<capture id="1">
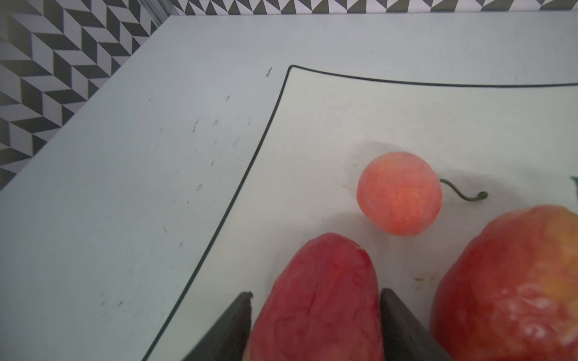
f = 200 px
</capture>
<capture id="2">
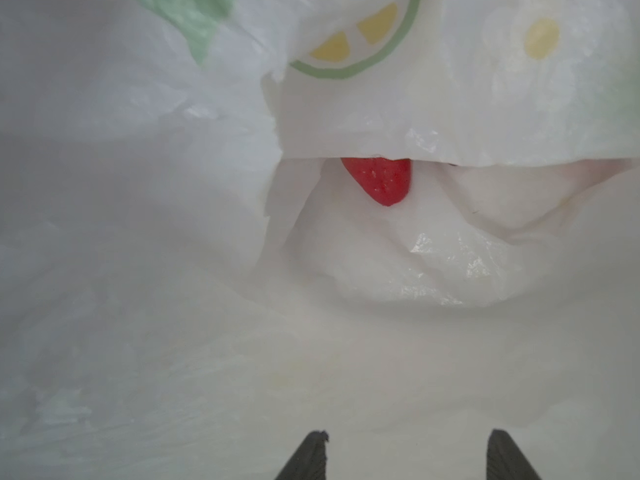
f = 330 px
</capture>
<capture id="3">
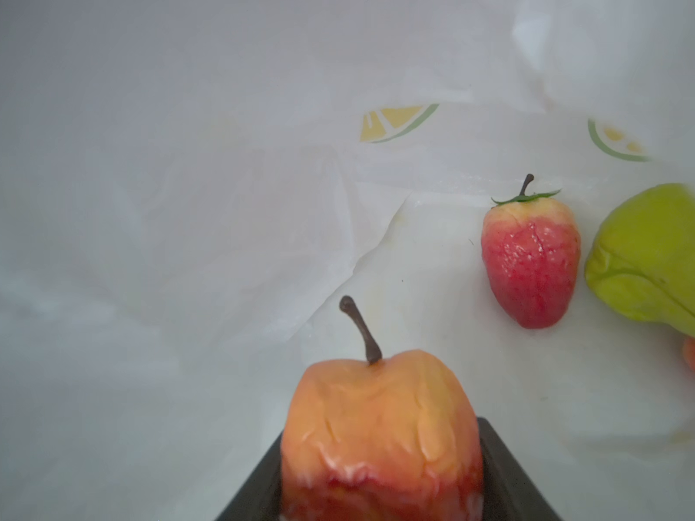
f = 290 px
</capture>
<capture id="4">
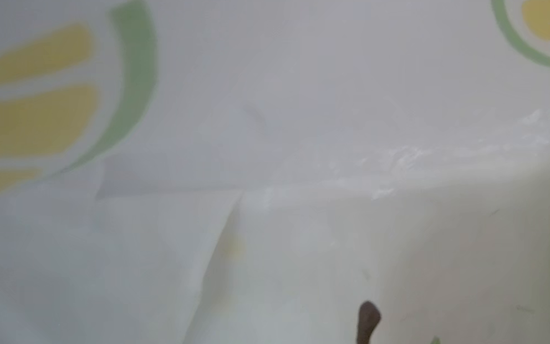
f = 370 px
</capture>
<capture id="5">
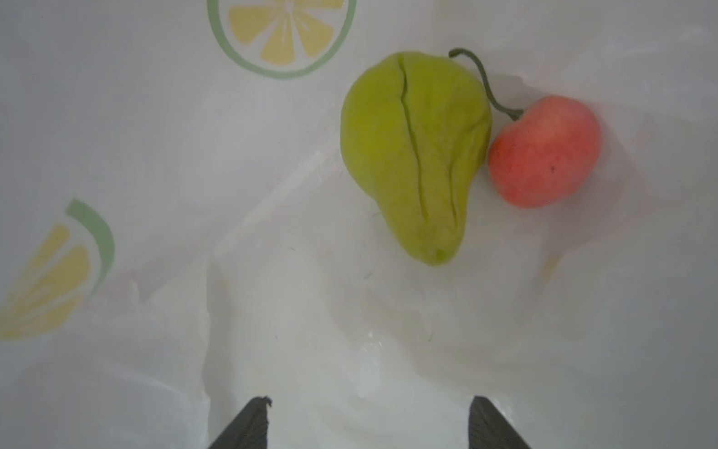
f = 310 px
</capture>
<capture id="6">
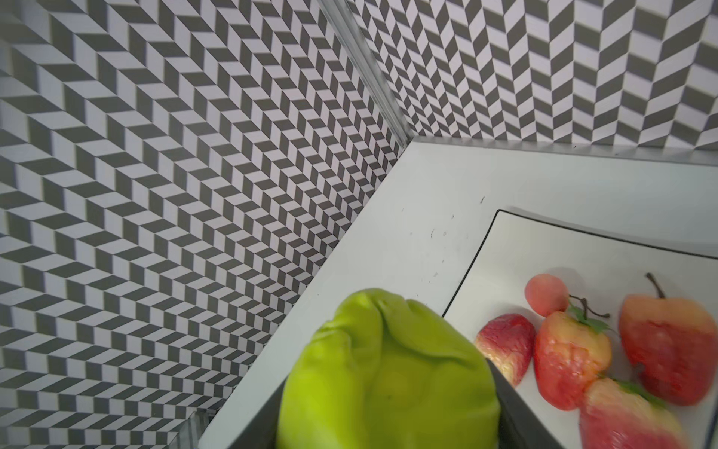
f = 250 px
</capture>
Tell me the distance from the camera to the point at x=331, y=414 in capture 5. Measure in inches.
6.9 in
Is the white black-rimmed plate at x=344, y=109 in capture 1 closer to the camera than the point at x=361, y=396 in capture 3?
No
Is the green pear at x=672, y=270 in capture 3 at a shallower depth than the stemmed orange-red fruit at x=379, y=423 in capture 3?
No
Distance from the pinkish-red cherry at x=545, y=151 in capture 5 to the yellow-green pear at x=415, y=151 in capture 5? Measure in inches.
2.2 in
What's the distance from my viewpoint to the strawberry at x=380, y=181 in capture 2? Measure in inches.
9.4 in
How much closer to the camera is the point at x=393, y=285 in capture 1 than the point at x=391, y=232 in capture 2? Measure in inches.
5.8 in
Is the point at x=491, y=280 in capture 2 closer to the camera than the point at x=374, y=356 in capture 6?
No
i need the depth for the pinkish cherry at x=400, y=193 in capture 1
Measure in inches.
4.1 in
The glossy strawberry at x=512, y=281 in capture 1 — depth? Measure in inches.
2.7 in
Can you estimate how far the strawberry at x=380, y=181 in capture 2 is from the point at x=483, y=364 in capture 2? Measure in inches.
5.7 in
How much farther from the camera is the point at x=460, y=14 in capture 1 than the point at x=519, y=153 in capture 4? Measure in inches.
3.3 in
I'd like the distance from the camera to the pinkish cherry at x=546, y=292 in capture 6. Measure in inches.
10.2 in
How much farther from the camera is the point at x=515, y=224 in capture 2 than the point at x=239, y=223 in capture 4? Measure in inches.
1.5 in
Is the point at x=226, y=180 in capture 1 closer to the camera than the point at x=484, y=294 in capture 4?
No
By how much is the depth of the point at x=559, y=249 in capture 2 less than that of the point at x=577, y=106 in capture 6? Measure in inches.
4.9 in
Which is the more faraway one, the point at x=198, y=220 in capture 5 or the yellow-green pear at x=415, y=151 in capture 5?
The point at x=198, y=220 in capture 5
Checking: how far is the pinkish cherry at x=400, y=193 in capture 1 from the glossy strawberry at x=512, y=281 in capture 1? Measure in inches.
1.9 in
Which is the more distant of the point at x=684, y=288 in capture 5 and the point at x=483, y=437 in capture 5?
The point at x=684, y=288 in capture 5
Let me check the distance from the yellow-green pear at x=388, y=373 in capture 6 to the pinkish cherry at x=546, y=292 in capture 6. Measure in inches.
10.2 in
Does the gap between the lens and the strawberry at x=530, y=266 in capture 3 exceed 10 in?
No
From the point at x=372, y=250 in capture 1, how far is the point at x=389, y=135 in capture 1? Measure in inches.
3.4 in
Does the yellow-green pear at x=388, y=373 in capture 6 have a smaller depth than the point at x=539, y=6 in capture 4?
Yes
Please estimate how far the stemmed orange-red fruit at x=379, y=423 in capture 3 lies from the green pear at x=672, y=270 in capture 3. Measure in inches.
6.2 in
